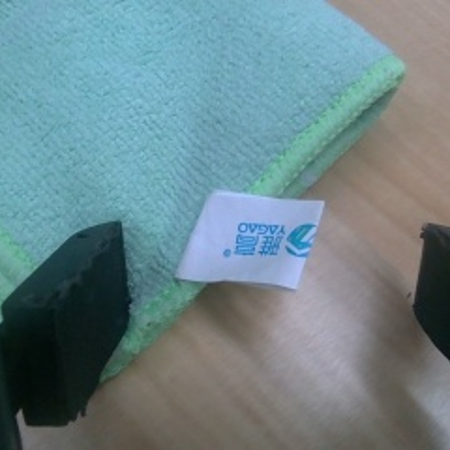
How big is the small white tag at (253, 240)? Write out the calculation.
Real size ≈ 2.5 cm
Endpoints: (192, 234), (309, 246)
Size in pixels = √((309 − 192)² + (246 − 234)²) = 118 px
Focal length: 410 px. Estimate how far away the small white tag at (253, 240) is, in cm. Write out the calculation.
Distance from the camera = focal length × real size / size in pixels = 410 × 2.5 / 118 = 8.7 cm
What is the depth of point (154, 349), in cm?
9.8
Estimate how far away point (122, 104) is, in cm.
10.0
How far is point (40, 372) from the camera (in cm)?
6.2
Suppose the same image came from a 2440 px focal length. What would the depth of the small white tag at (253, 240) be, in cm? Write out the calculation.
Distance from the camera = focal length × real size / size in pixels = 2440 × 2.5 / 118 = 51.7 cm
